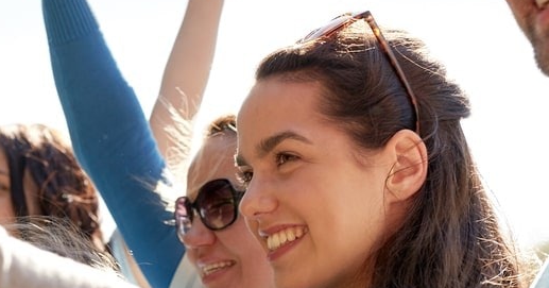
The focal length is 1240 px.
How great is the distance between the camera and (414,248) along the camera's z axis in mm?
2072

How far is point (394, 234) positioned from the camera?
2114mm

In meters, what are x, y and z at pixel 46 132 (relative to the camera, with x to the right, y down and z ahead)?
(-0.69, -0.04, 3.72)

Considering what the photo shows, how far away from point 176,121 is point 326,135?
5.26ft

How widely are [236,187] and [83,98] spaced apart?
582mm

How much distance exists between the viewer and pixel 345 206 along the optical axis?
6.71 feet

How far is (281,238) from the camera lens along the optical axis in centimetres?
205

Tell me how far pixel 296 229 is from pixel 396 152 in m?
0.24

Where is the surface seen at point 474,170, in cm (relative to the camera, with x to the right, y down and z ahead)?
(37, 5, 232)

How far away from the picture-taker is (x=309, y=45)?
7.36 feet

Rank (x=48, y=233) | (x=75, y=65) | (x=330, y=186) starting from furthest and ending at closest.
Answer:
(x=75, y=65) > (x=48, y=233) > (x=330, y=186)

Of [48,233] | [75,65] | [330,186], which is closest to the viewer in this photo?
[330,186]

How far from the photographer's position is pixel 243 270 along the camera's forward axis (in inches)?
113

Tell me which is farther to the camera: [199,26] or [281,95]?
[199,26]

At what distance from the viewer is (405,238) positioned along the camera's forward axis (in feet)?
6.89

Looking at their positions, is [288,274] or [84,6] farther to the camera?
[84,6]

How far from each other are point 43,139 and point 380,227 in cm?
182

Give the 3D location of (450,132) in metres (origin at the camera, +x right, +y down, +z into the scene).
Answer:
(0.32, -0.02, 2.31)

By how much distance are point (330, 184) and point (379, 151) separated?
0.14 m

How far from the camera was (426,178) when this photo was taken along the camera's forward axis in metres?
2.20

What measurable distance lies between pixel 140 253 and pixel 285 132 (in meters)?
1.21

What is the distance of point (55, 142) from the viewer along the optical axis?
145 inches
